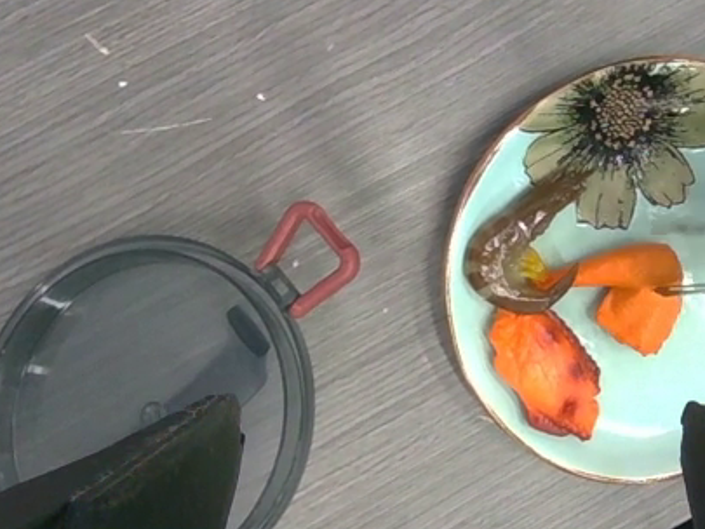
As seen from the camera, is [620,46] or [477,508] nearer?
[620,46]

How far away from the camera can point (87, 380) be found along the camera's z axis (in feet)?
1.15

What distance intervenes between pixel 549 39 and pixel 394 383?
0.568ft

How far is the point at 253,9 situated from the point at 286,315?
0.13m

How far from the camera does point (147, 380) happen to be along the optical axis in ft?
1.15

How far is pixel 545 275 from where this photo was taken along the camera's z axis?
1.078ft

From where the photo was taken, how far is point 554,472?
1.194 ft

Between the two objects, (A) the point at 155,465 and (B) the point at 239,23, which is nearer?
(A) the point at 155,465

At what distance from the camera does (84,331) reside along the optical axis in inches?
13.69

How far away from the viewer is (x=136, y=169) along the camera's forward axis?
341 mm

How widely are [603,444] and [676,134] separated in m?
0.15

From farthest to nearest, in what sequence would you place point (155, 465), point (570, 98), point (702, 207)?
1. point (702, 207)
2. point (570, 98)
3. point (155, 465)

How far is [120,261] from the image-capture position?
13.36 inches

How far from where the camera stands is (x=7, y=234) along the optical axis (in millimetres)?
344

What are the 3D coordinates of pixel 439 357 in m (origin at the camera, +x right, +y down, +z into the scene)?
(0.042, 0.044, 0.355)

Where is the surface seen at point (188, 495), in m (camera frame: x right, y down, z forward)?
(-0.026, 0.038, 0.126)

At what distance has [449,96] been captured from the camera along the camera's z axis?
339 millimetres

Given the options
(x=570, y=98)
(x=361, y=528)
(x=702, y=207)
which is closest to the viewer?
(x=570, y=98)

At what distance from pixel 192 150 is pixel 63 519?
0.866ft

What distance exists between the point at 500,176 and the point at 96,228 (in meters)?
0.17

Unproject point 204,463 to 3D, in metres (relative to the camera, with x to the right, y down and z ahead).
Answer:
(-0.025, 0.035, 0.133)

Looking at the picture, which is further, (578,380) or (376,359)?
(376,359)

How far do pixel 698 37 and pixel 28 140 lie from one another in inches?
11.70
